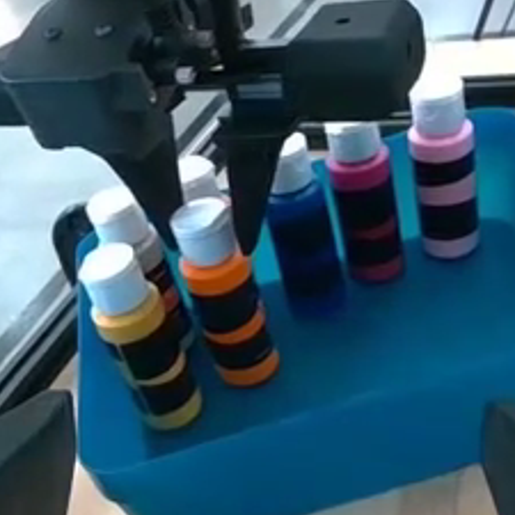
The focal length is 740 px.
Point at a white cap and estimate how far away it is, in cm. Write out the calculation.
Position in the image: (111, 275)
Opposite edges: (96, 247), (128, 310)
Span in pixels = sqrt((128 - 96)^2 + (310 - 247)^2) = 71 px
True span: about 3.2 cm
Depth = focal length * true span / span in pixels = 740 * 3.2 / 71 = 33.4 cm
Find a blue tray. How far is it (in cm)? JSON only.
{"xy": [310, 426], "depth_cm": 28.0}
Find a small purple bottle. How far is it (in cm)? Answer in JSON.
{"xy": [300, 220], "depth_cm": 38.4}
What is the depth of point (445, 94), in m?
0.368
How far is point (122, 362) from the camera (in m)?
0.352
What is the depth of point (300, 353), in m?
0.401
